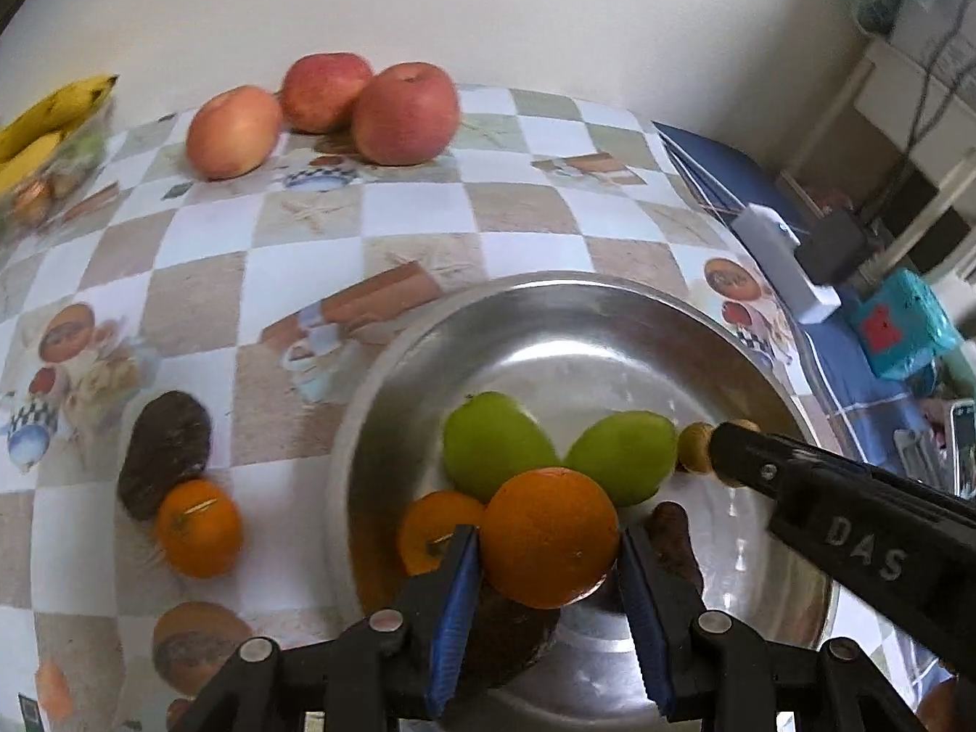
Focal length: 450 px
For the dark wrinkled fruit at x=167, y=453 to come early in a sideways sweep across the picture, which side should the sweep start on, left or right? Answer: left
Assuming x increases rightward, does the dark wrinkled fruit at x=167, y=453 have a larger x-coordinate than the image's centre pixel? Answer: no
